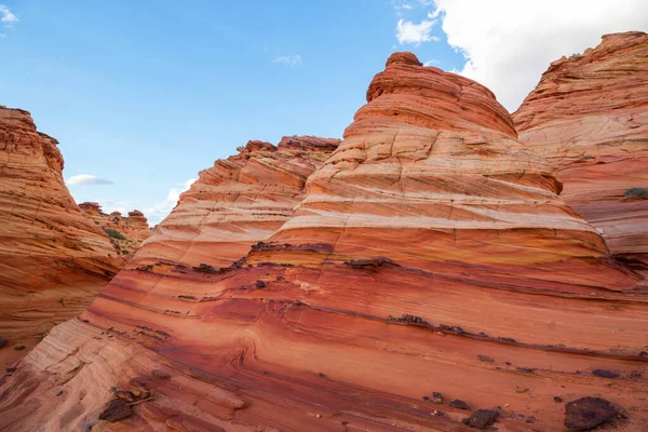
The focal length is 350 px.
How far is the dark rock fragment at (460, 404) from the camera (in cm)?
515.6
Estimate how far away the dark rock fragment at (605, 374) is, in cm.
507.2
